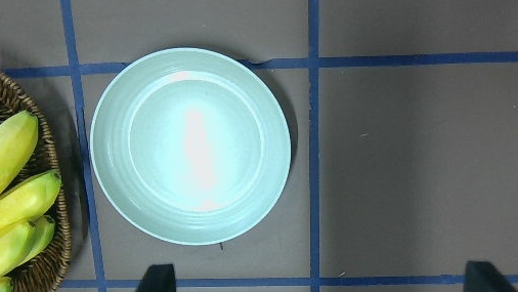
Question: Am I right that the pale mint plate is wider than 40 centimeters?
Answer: no

